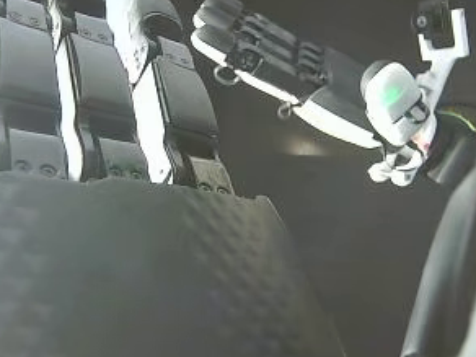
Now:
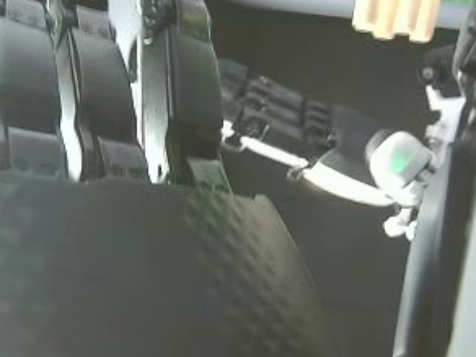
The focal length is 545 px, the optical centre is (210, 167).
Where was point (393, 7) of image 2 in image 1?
out of view
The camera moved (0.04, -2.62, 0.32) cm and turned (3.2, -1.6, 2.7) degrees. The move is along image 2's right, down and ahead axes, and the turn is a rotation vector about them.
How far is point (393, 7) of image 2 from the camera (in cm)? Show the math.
Match in image 1: out of view, so can't triangulate
Depth ≈ 25.7 cm
